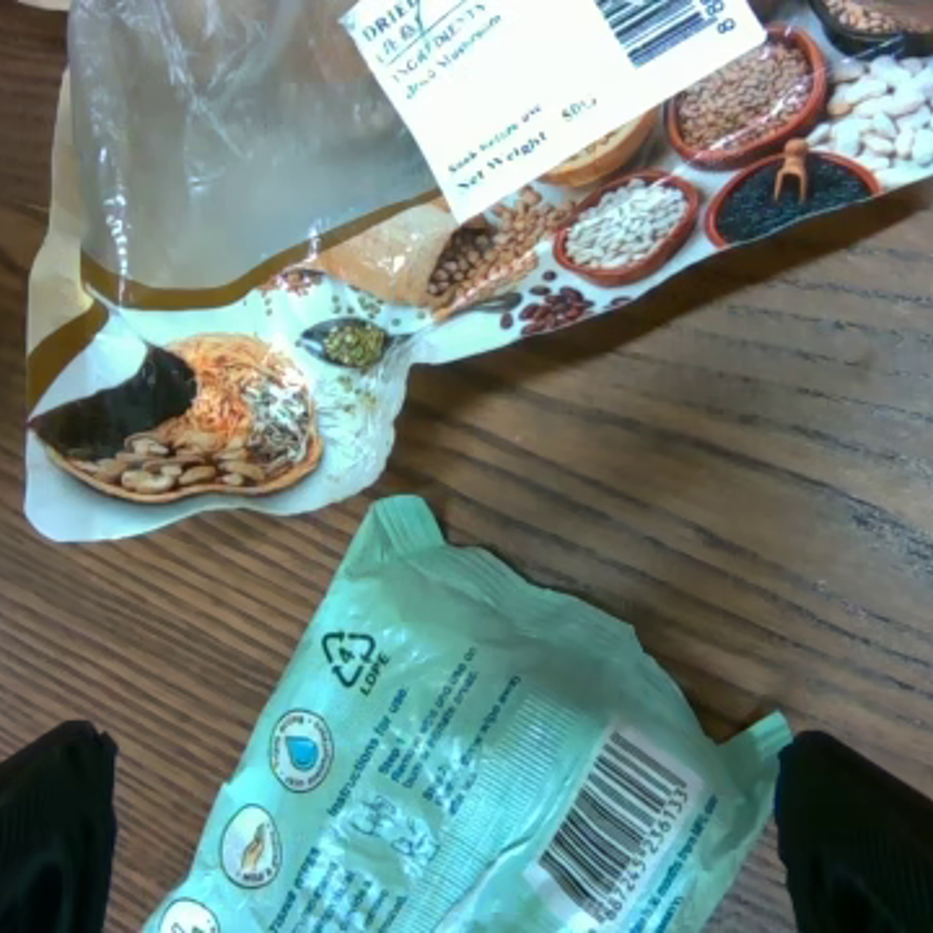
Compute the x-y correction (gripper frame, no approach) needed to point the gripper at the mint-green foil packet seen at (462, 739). 0.1 centimetres to the left / 2.1 centimetres down
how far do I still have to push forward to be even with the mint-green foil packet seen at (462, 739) 2.7 centimetres
